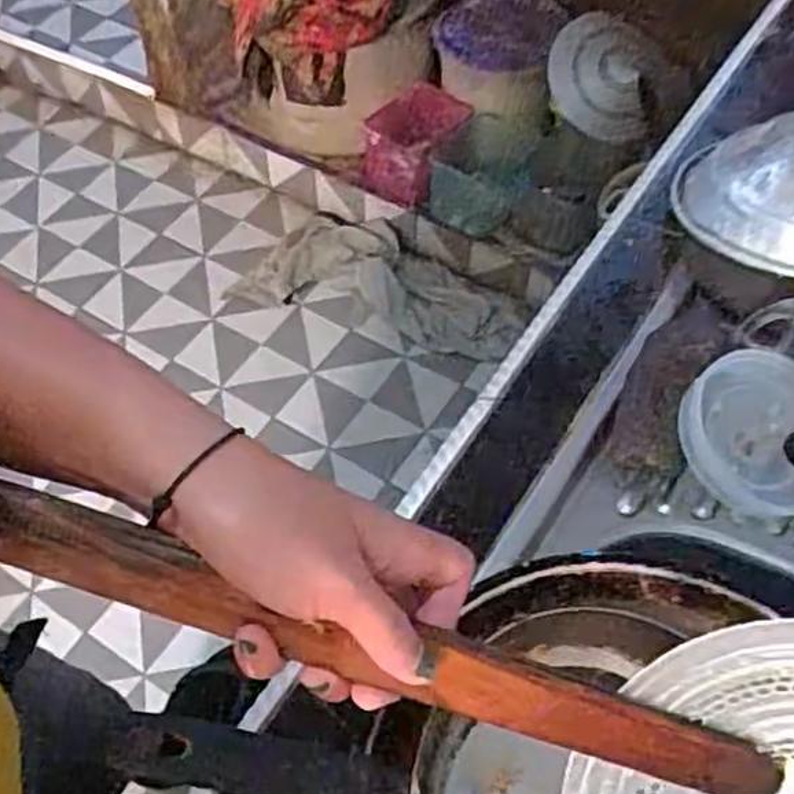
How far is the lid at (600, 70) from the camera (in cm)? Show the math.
Endpoints: (622, 18), (584, 135)
True size ~ 20.5 cm
Apparent size = sqrt((622 - 584)**2 + (135 - 18)**2) = 123 px
Focal length ~ 890 px
Depth = focal length * true size / apparent size = 890 * 20.5 / 123 = 148.3 cm
